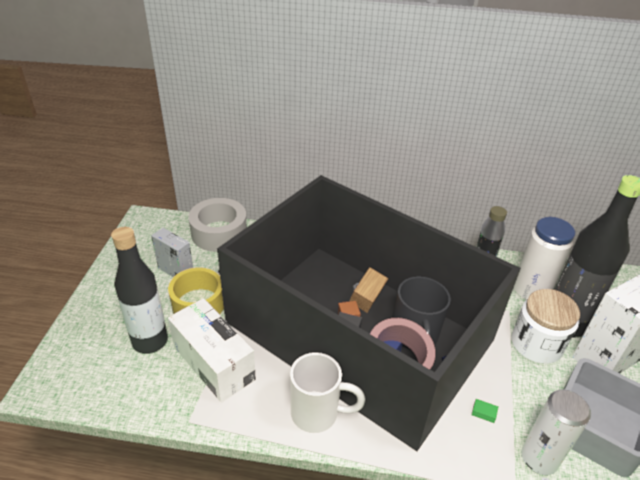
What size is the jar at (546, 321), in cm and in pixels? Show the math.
Actual span ≈ 11.9 cm
Edges: (528, 358), (561, 293)
Apparent span = sqrt((561 - 528)^2 + (358 - 293)^2) = 73 px
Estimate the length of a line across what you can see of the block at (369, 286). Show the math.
Actual span ≈ 6.6 cm
Edges: (358, 305), (378, 273)
Apparent span = sqrt((378 - 358)^2 + (305 - 273)^2) = 38 px
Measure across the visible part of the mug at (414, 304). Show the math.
Actual span ≈ 8.1 cm
Edges: (396, 299), (445, 315)
Apparent span = sqrt((445 - 396)^2 + (315 - 299)^2) = 52 px
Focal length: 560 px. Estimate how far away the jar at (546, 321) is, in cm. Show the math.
Depth = focal length * actual span / apparent span = 560 * 11.9 / 73 = 91.3 cm
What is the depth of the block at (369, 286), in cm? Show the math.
Depth = focal length * actual span / apparent span = 560 * 6.6 / 38 = 97.3 cm
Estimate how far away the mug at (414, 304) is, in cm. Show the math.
Depth = focal length * actual span / apparent span = 560 * 8.1 / 52 = 87.2 cm
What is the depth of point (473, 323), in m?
0.758
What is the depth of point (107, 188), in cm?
267.6
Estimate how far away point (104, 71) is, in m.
3.631
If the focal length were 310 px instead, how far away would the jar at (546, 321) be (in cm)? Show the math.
Depth = focal length * actual span / apparent span = 310 * 11.9 / 73 = 50.5 cm
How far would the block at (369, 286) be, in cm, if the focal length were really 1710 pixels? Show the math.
Depth = focal length * actual span / apparent span = 1710 * 6.6 / 38 = 297.0 cm
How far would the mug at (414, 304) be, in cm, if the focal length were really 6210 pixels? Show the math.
Depth = focal length * actual span / apparent span = 6210 * 8.1 / 52 = 967.3 cm
